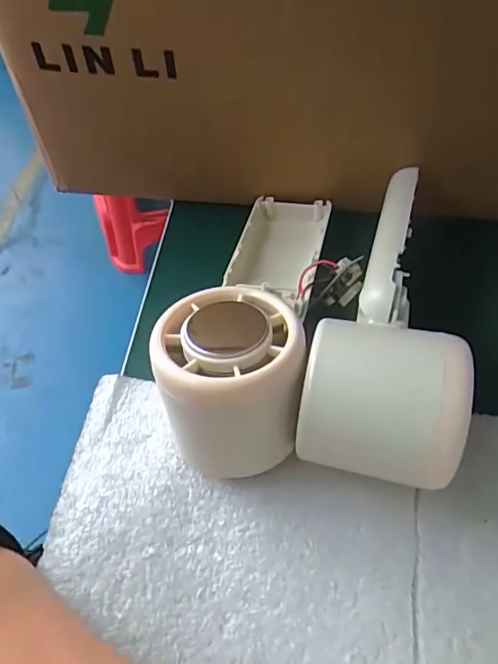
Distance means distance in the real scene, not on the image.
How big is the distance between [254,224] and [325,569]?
0.18 m

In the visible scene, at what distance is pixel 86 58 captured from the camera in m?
0.24

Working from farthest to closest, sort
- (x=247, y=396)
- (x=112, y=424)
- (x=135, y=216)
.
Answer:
1. (x=135, y=216)
2. (x=112, y=424)
3. (x=247, y=396)

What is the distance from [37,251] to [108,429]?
119.0 centimetres

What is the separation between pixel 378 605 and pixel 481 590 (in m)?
0.04

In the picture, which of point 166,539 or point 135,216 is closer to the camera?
point 166,539

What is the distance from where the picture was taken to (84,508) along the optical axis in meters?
0.21

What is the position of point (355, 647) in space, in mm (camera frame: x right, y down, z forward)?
(36, 106, 177)

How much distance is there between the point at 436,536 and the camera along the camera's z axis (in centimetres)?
19.8

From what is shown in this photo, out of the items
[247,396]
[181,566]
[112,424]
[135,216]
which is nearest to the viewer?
[247,396]

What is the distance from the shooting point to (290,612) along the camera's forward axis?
0.18 meters

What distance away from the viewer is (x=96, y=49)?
0.24 metres

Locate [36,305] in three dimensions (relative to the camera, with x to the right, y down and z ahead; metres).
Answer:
(-0.488, -0.061, 1.211)

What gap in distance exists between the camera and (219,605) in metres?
0.19

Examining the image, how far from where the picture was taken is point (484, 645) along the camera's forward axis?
0.18 m

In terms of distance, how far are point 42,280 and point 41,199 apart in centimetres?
21.8

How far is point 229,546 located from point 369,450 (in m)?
0.06

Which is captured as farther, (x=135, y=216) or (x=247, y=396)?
(x=135, y=216)

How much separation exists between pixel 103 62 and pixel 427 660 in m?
0.27

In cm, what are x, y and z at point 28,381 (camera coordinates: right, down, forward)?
(-45.1, 10.0, 107.6)

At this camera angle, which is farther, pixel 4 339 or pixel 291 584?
pixel 4 339

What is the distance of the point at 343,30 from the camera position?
27.5 centimetres

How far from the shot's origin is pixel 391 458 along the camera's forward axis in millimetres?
188
